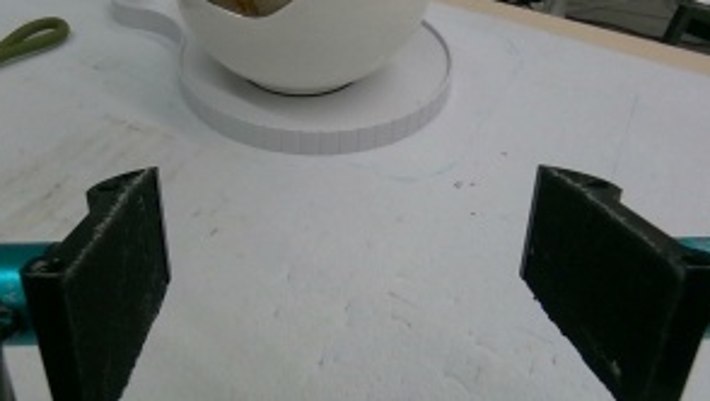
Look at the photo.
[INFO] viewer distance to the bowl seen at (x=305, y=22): 23.3 centimetres.
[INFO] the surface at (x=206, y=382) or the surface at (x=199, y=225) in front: The surface at (x=206, y=382).
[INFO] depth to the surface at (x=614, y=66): 36.4 centimetres.
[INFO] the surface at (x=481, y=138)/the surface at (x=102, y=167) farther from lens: The surface at (x=481, y=138).
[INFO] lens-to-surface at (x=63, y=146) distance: 26.8 centimetres.
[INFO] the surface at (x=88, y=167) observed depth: 25.7 centimetres.
